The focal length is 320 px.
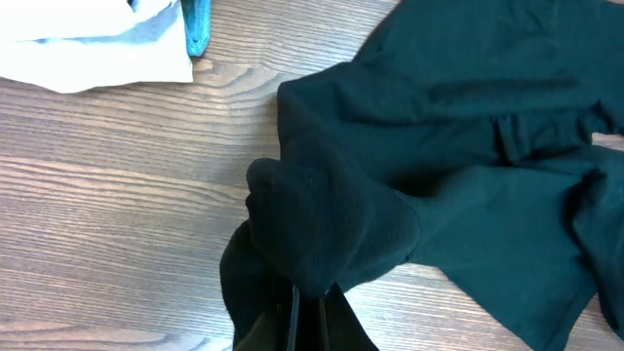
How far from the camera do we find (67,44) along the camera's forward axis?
0.256 metres

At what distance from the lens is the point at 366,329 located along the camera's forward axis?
0.345m

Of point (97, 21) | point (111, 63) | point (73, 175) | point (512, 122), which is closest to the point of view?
point (97, 21)

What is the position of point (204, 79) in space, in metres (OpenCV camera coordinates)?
(-0.110, -0.098, 0.318)

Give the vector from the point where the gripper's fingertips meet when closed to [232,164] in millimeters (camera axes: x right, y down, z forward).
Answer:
(-82, -46, 229)

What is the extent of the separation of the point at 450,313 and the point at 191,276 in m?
0.285

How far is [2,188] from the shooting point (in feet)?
1.008

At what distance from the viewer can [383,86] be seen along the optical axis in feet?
1.039

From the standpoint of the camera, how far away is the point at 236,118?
0.323 meters

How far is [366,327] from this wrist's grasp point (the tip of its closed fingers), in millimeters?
287

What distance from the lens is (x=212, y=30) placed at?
317 millimetres

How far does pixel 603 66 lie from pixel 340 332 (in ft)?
1.442

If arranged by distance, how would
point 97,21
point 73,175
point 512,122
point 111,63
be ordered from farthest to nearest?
point 512,122 > point 73,175 > point 111,63 > point 97,21

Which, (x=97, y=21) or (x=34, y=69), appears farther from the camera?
(x=34, y=69)

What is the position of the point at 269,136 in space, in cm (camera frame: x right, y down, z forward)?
(-4.5, -4.1, 32.6)

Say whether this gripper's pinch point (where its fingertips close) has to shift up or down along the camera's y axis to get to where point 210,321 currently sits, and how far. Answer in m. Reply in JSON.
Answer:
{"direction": "down", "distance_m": 0.118}

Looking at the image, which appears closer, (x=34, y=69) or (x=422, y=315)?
(x=34, y=69)

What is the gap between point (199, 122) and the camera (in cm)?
32.0

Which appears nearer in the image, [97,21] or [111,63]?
[97,21]

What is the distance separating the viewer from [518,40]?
32.9cm

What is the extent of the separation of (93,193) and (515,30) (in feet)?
1.531

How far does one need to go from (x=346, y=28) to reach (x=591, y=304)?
0.418 metres

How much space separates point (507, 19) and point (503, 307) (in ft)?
1.024

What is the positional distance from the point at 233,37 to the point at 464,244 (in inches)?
12.47

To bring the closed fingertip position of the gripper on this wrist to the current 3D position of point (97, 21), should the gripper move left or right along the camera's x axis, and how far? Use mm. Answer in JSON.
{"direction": "left", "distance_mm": 141}

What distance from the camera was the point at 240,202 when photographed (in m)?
0.327

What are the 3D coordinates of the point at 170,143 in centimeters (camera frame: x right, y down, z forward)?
(-14.5, -3.3, 31.8)
